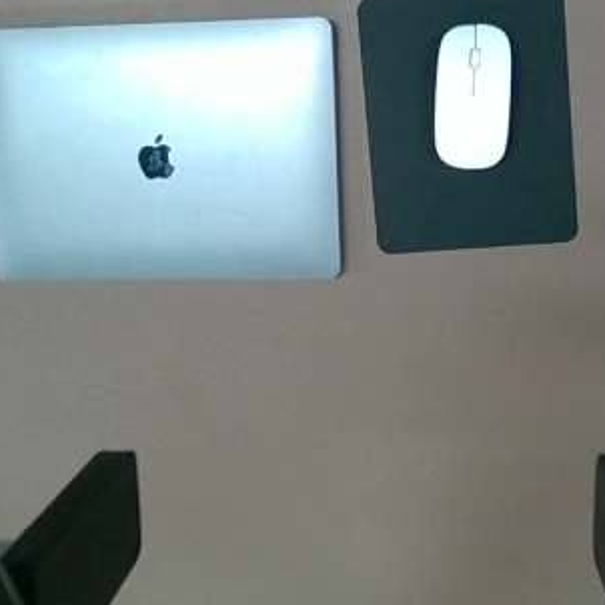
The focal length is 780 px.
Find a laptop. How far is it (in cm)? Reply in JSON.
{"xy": [165, 151], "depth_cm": 64.1}
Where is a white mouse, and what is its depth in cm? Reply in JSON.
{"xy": [473, 71], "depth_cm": 60.8}
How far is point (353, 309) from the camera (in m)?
0.654
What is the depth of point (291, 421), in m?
0.669
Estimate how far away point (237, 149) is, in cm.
63.6
